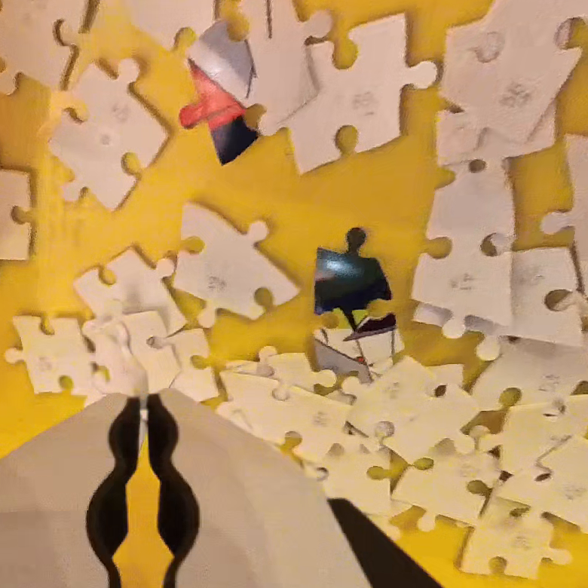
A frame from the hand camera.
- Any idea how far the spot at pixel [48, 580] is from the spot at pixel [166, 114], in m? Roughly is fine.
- 0.13 metres
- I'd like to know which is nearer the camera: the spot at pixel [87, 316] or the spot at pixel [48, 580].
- Should be the spot at pixel [48, 580].
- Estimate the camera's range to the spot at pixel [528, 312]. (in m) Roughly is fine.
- 0.18 metres from the camera.
